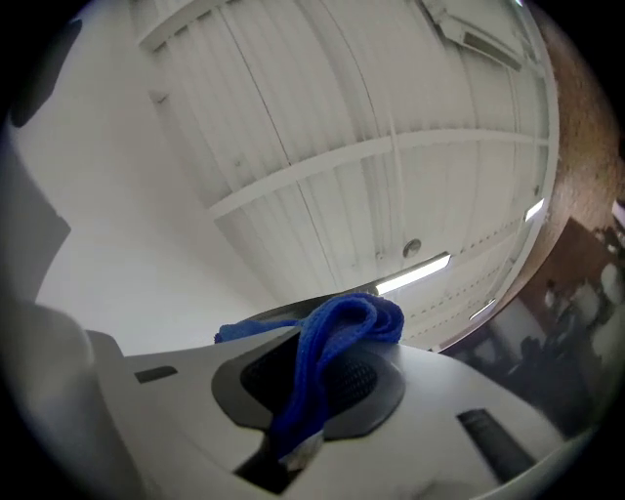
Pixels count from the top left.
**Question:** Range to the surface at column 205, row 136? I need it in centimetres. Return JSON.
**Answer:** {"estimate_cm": 83.9}

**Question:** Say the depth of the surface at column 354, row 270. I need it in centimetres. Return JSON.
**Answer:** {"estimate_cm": 180.3}

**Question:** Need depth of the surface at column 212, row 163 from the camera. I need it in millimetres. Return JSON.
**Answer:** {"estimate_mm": 966}

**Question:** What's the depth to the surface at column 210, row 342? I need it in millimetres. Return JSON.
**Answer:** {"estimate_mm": 696}

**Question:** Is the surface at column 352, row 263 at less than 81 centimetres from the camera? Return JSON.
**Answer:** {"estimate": false}

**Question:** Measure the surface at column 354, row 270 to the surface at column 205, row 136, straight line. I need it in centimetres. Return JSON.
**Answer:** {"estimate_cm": 203.2}

